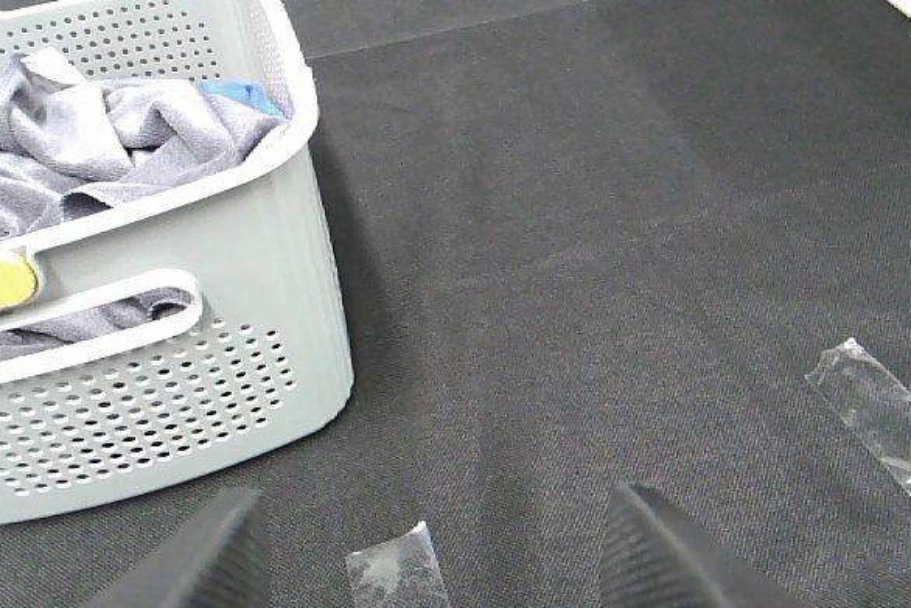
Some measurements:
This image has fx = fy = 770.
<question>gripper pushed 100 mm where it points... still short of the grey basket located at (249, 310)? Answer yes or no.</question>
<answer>Yes.</answer>
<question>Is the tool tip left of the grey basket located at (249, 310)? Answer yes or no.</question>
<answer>No.</answer>
